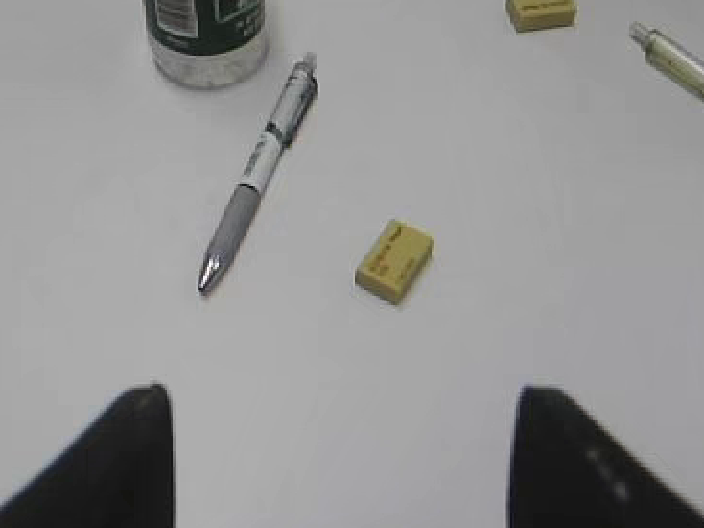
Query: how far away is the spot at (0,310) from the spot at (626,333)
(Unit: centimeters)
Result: About 26.0 cm
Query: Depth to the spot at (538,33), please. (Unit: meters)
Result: About 0.501 m
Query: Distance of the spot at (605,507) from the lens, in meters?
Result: About 0.090 m
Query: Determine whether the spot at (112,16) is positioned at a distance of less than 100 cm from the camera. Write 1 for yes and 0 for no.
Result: 1
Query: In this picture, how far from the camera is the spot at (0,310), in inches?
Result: About 15.4 in
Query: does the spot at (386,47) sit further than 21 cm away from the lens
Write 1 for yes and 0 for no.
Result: 1
